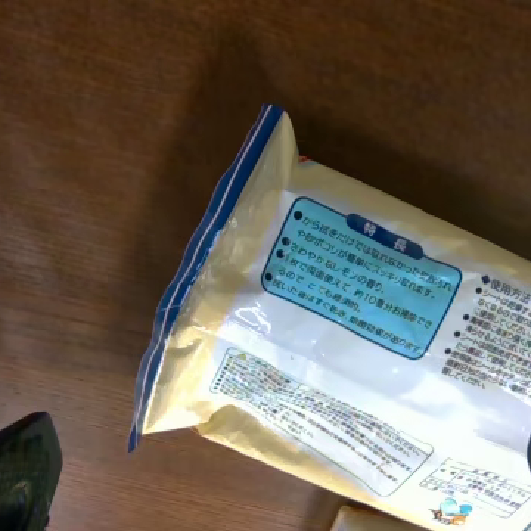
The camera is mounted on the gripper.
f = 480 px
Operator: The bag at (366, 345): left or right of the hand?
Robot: Right
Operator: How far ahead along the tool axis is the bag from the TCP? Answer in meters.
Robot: 0.062m
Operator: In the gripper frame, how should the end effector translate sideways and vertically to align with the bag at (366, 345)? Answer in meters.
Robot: Right: 0.024m and down: 0.022m
